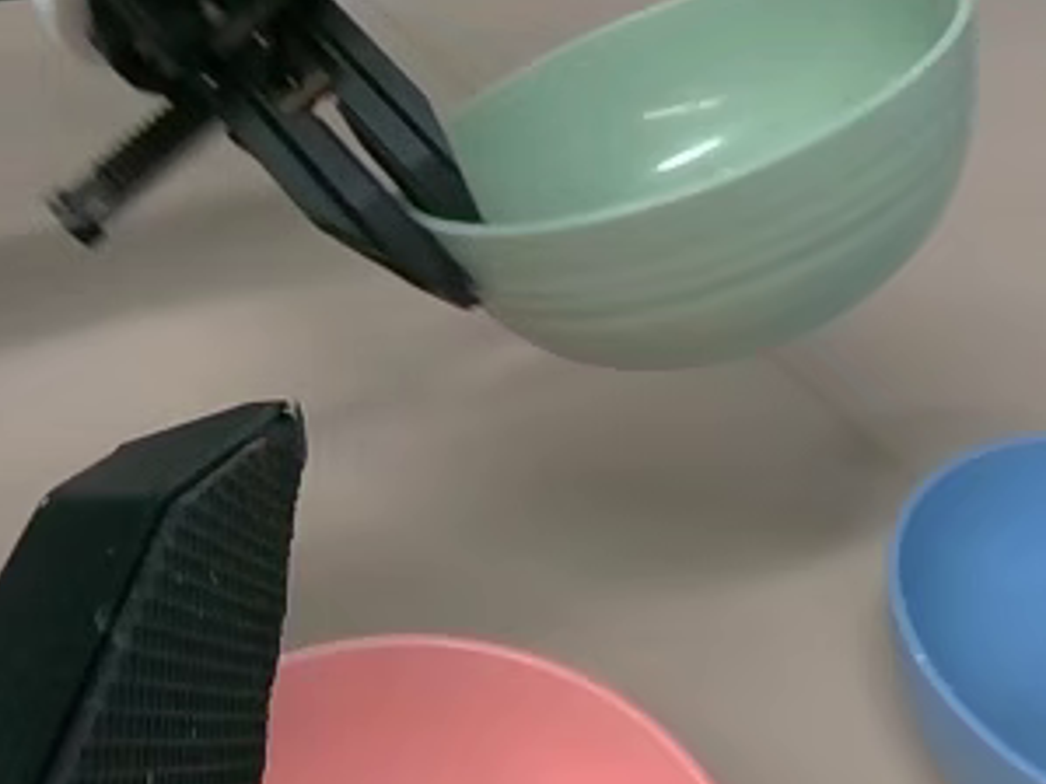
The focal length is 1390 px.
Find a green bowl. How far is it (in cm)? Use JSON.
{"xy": [809, 141], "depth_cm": 26.9}
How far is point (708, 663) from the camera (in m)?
0.348
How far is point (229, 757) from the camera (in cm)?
8.2
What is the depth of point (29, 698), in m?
0.063
